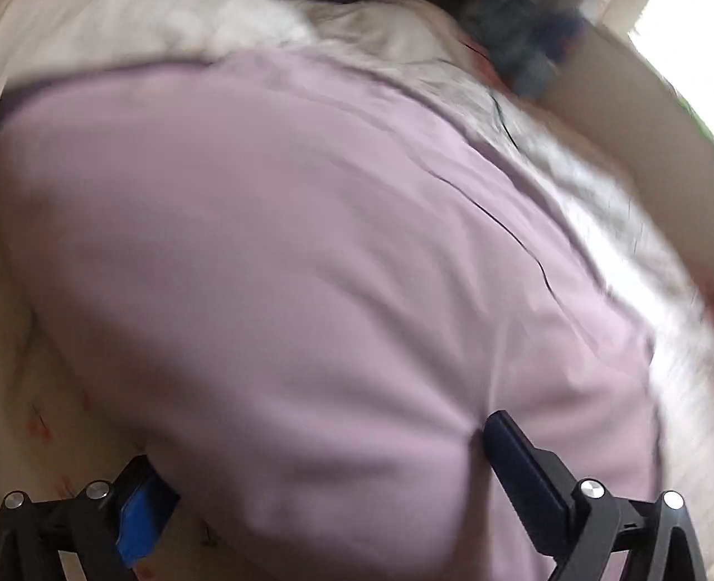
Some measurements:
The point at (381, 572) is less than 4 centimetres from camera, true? nope
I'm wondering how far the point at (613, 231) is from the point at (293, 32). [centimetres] 71.4 centimetres
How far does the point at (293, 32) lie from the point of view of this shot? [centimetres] 48.6 centimetres
